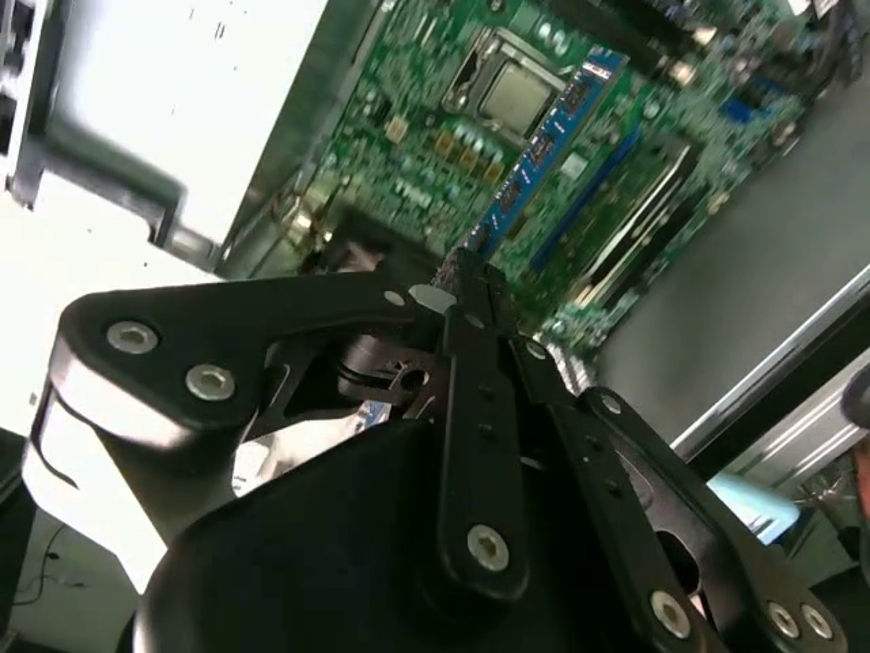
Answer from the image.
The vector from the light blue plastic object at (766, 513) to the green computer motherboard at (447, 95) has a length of 46.0 cm.
